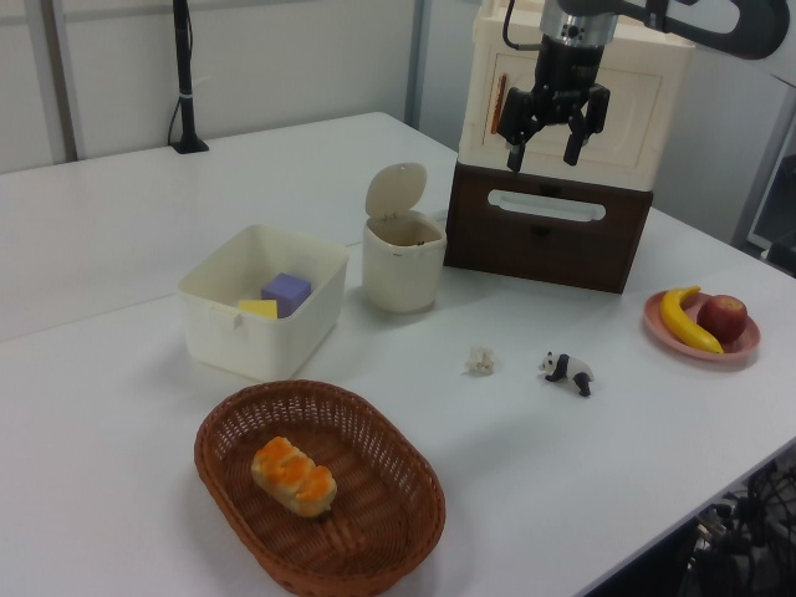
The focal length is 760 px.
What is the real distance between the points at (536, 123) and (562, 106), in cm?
4.2
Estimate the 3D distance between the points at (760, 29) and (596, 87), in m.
0.358
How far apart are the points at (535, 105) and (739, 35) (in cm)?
32.0
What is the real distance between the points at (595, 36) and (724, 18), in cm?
24.3
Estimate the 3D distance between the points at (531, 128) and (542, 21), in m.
0.125
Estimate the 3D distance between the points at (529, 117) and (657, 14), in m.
0.290
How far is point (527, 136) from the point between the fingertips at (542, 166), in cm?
6.8
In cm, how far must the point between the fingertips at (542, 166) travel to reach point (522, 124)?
7.0
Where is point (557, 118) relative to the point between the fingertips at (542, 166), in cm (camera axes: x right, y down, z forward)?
0.9, -5.1, -4.9
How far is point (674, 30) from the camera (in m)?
0.675
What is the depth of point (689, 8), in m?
0.656
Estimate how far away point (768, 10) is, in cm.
61.4
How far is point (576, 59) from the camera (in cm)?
88.6
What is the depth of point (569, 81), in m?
0.901
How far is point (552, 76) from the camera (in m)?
0.905
